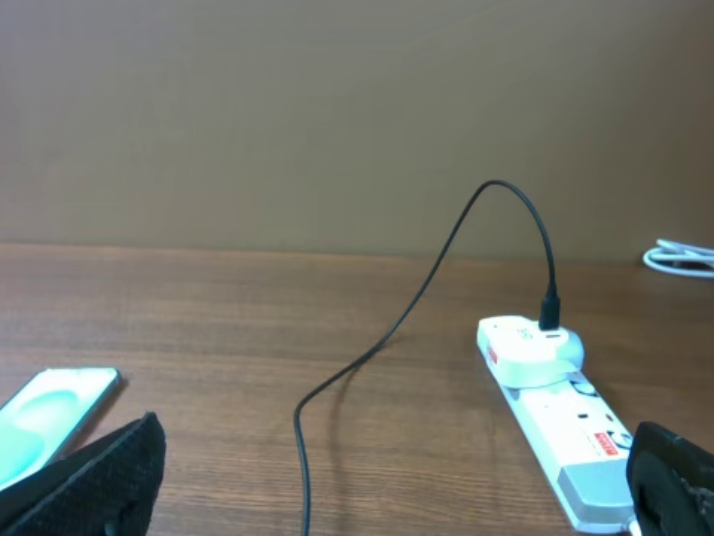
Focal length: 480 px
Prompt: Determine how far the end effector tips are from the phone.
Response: About 36.3 cm.

